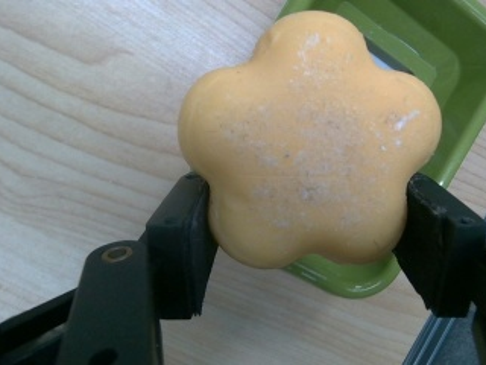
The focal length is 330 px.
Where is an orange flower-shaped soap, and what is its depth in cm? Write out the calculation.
Location: (307, 143)
Edge pixels: (209, 72), (401, 231)
Size in the image = √((401 − 209)² + (231 − 72)²) = 249 px
Physical size ≈ 5.8 cm
Depth = focal length × physical size / size in the image = 330 × 5.8 / 249 = 7.7 cm
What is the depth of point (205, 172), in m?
0.07
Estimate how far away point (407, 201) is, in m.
0.09
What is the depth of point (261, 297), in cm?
16.4
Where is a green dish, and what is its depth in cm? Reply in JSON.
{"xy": [448, 69], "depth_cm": 15.9}
